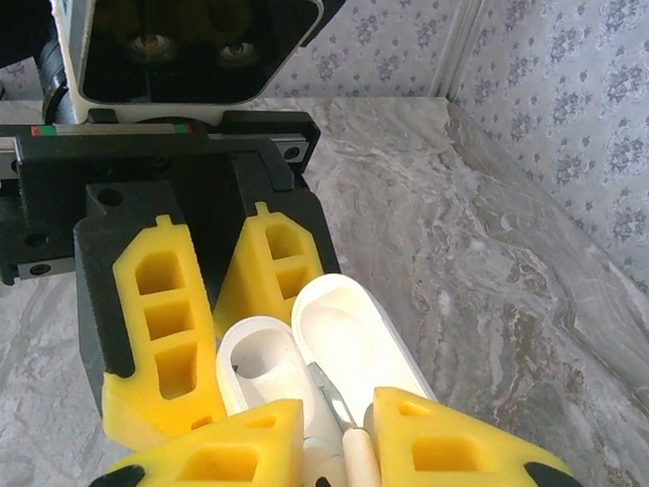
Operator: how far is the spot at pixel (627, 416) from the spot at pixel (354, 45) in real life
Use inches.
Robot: 25.3
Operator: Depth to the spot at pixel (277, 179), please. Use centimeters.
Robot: 13.4
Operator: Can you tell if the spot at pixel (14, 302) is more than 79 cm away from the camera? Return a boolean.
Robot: false
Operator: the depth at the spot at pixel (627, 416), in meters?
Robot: 0.392
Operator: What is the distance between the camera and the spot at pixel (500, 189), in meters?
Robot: 0.624
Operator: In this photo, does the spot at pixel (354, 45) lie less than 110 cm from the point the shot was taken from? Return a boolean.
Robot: true
